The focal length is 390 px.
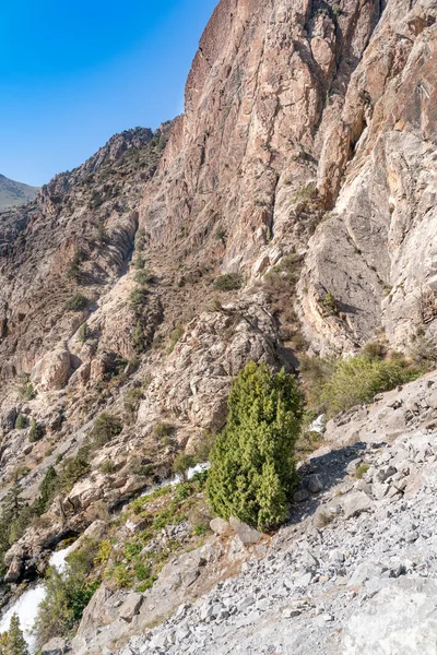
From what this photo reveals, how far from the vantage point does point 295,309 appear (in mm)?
29984

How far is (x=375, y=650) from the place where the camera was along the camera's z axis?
12.9 feet

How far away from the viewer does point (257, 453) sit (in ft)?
38.0

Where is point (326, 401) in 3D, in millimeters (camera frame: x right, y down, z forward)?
(5946, 4075, 21797)

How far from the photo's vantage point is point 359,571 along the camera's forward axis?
6.18 metres

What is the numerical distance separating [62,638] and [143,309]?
33369 millimetres

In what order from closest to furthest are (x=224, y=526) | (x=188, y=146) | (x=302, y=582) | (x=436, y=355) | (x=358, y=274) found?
(x=302, y=582) < (x=224, y=526) < (x=436, y=355) < (x=358, y=274) < (x=188, y=146)

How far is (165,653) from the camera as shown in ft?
24.8

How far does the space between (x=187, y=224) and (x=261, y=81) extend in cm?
2002

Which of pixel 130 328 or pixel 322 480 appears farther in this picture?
pixel 130 328

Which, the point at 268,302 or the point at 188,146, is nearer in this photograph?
the point at 268,302

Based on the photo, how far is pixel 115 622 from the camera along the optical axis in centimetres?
1102

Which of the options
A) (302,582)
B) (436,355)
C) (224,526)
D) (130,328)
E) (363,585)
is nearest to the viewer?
(363,585)

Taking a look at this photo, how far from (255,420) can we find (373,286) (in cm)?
1750

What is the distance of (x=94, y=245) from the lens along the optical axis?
6044 centimetres

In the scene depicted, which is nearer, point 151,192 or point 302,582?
point 302,582

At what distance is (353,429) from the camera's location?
1533 cm

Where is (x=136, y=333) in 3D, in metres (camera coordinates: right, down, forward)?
(-8.55, 0.62, 40.88)

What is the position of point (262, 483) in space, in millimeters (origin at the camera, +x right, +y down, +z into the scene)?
(1227, 4317, 10938)

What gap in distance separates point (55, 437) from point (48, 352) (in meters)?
11.8

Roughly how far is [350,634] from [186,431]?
811 inches

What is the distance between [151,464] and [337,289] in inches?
649

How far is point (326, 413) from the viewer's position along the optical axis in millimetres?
21031
